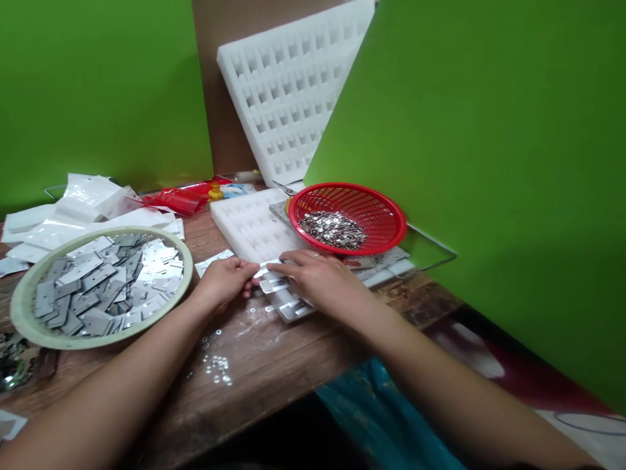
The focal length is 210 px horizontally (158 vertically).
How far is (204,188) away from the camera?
534mm

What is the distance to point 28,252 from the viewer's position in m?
0.230

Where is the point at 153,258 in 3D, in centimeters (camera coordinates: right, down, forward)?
(-25.0, 5.3, 27.2)

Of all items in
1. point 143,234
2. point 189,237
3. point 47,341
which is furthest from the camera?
point 189,237

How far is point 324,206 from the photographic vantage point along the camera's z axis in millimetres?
416

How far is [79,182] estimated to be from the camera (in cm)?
30.2

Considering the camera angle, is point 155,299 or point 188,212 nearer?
point 155,299

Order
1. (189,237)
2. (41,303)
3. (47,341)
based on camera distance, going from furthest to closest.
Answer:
(189,237), (41,303), (47,341)

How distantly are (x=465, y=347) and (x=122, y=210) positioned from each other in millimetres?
1513

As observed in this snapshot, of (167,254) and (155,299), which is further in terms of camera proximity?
(167,254)

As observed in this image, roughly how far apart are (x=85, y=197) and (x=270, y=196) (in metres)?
0.402

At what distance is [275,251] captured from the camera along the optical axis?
0.374m

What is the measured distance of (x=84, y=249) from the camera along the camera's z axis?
235mm

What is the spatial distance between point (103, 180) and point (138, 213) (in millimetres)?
141

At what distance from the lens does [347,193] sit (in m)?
0.398

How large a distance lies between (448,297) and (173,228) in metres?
0.558

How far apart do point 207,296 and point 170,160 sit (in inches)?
23.78

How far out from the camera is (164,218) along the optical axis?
0.363 m

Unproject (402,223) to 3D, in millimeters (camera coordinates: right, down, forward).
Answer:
(120, -22, 359)

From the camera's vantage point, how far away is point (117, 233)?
27.2 cm

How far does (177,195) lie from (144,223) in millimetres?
124

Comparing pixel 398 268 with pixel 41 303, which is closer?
pixel 41 303

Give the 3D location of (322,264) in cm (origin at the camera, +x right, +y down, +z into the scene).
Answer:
(0.9, 4.9, 27.5)
